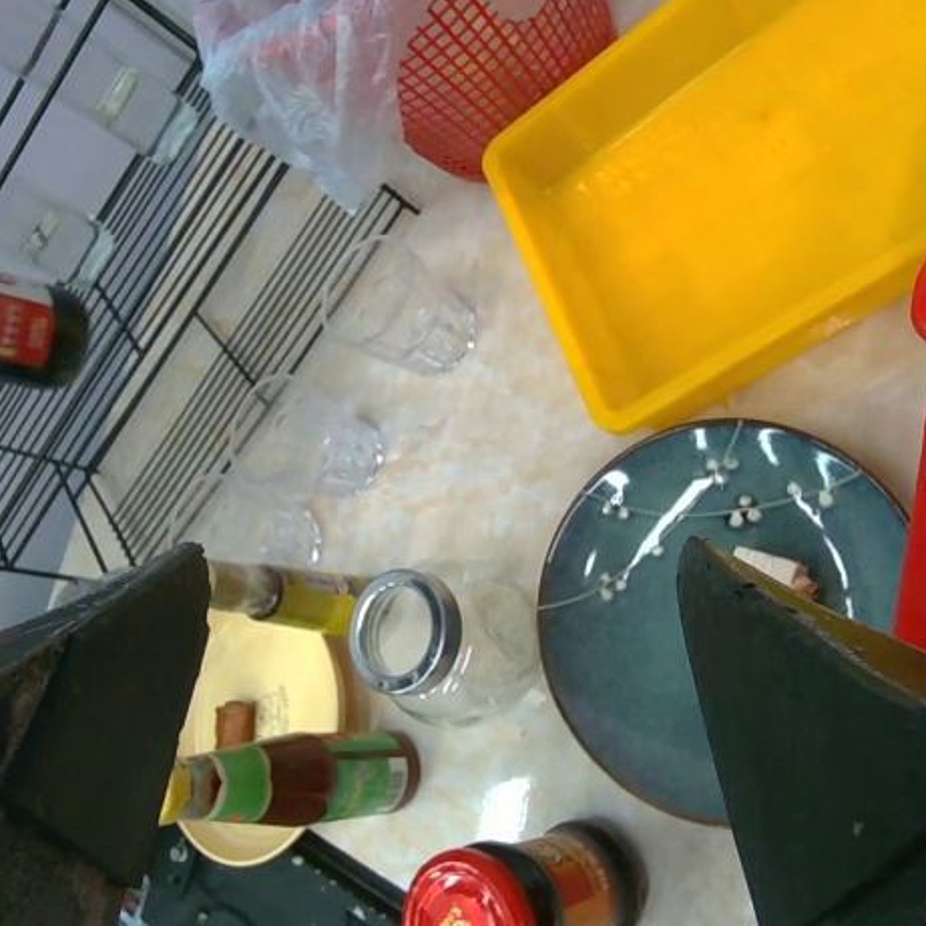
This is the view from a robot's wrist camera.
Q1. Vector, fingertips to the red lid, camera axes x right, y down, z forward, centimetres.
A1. (0.2, 16.8, 18.8)

